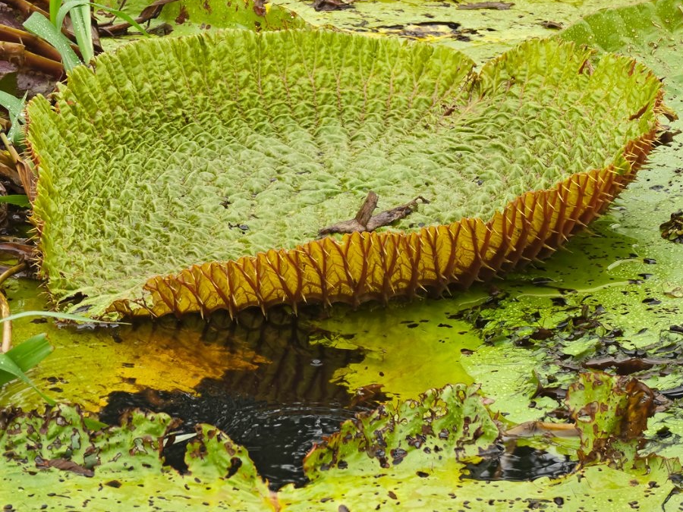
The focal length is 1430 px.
<question>What is the length of the dead twig on leaf at pixel (370, 218) at its widest or tallest, whichever is longer?</question>
<answer>0.21 metres</answer>
<question>how wide the dead twig on leaf at pixel (370, 218) is?</question>
<answer>0.07 metres</answer>
<question>How far do you reckon the dried brown leaf on water at pixel (543, 429) is from the dead twig on leaf at pixel (370, 218)?</question>
<answer>0.64 metres</answer>
<question>In this picture, how far from the camera is the dead twig on leaf at pixel (370, 218)?</question>
<answer>2.61 metres</answer>
